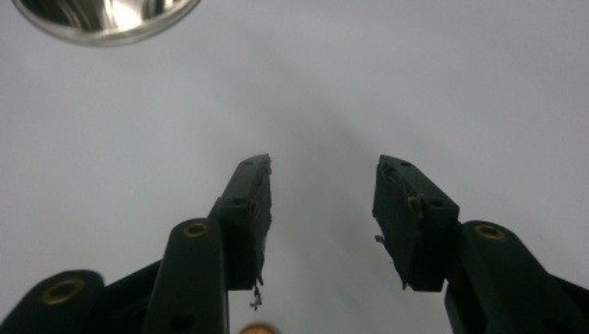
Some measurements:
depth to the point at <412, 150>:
201 millimeters.
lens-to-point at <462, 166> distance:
200 millimeters.
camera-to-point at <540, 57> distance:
227 millimeters.
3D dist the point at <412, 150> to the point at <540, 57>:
132 millimeters.
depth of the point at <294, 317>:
171 millimeters.
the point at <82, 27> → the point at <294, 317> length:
236 millimeters.
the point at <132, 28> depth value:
209 millimeters.
